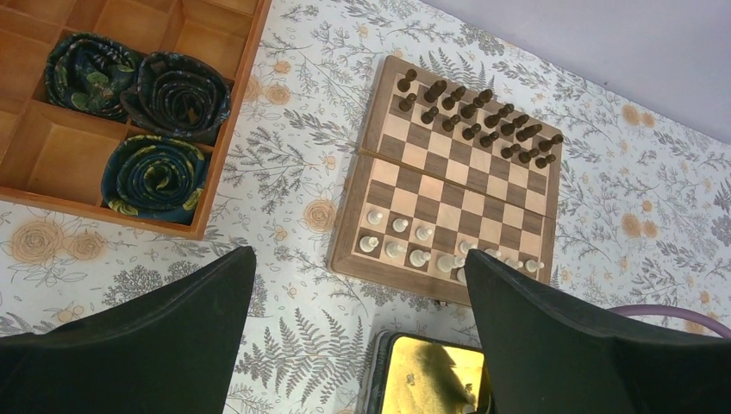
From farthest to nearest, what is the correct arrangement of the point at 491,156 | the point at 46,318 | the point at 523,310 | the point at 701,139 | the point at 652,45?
1. the point at 701,139
2. the point at 652,45
3. the point at 491,156
4. the point at 46,318
5. the point at 523,310

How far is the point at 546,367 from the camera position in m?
0.08

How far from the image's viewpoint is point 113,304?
1.184 ft

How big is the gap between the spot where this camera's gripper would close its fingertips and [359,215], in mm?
280

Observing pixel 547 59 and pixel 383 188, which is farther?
pixel 547 59

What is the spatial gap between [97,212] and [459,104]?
17.07 inches

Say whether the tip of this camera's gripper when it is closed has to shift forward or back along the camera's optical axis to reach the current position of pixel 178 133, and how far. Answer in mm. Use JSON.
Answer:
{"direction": "forward", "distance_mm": 202}

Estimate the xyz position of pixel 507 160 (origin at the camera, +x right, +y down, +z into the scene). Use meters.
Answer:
(0.192, -0.069, 0.508)

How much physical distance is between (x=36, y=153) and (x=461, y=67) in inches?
20.87

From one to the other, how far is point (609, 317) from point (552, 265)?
49.3cm

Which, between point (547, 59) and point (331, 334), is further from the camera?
point (547, 59)

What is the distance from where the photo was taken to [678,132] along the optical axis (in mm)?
668

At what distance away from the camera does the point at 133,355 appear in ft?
0.23

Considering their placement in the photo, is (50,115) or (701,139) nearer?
(50,115)

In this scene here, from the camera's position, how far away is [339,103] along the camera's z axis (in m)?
0.48

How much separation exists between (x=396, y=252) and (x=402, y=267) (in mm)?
24

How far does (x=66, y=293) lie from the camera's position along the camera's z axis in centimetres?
35.2

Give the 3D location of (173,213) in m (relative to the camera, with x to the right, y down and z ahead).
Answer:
(-0.178, 0.002, 0.339)

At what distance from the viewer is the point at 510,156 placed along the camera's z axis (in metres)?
0.51

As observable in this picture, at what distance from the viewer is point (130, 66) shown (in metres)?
0.36

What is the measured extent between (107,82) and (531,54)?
59.0 cm

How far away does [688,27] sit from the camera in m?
0.50

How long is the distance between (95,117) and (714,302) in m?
0.90

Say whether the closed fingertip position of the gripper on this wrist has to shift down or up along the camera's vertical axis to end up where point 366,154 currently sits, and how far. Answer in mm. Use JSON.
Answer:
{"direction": "up", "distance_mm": 87}

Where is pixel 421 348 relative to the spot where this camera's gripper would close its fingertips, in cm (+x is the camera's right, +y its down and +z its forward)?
(5.9, 12.6, 24.1)

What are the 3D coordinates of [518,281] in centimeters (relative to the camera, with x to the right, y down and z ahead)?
(4.4, 2.0, 10.7)

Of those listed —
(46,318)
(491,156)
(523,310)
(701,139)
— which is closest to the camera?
(523,310)
